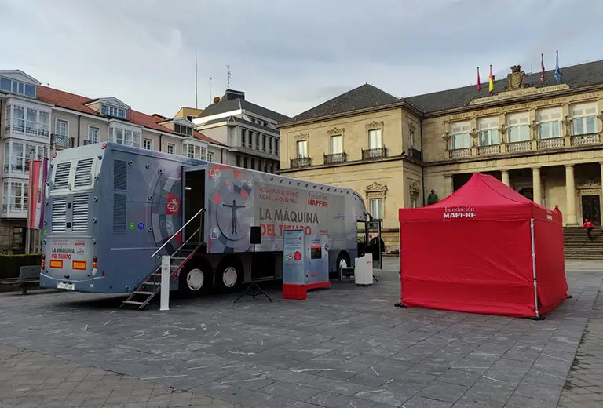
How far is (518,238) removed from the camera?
9984mm

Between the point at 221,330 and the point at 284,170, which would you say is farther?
the point at 284,170

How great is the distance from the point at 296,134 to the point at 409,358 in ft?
136

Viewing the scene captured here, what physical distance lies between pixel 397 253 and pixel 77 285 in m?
29.3

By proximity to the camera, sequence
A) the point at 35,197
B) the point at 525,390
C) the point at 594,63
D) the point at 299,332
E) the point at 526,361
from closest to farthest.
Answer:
the point at 525,390 < the point at 526,361 < the point at 299,332 < the point at 35,197 < the point at 594,63

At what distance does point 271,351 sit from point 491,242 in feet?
19.7

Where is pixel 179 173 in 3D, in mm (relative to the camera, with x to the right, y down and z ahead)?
(-3380, -858, 12703)

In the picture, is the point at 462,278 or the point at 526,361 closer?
the point at 526,361

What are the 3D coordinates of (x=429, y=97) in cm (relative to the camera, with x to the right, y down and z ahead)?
(1332, -1111, 4791)

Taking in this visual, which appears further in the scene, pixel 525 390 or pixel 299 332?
pixel 299 332

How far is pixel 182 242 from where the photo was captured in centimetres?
1265

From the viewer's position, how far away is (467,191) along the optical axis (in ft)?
37.8

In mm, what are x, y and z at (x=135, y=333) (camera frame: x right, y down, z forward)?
(-2988, 2338, 8258)

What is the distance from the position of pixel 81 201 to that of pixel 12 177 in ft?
109

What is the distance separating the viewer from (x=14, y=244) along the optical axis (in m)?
38.8

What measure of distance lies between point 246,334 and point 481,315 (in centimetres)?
544

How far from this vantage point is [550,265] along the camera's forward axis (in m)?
11.1

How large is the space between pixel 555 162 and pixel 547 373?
36859 mm

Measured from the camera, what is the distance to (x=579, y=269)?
23.4 metres

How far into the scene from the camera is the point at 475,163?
1610 inches

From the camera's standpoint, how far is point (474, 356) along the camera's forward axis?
257 inches

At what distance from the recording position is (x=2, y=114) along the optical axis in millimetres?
38531

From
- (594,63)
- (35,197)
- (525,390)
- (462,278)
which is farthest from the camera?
(594,63)
